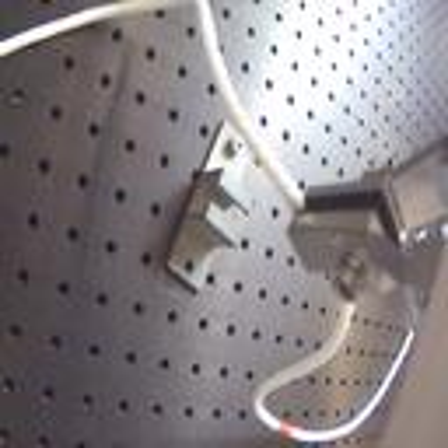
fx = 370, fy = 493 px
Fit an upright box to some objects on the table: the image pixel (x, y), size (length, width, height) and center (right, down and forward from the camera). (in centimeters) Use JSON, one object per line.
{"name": "gray metal bracket", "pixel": [208, 222], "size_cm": [8.7, 3.4, 2.9], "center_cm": [-0.1, -0.9, 24.3]}

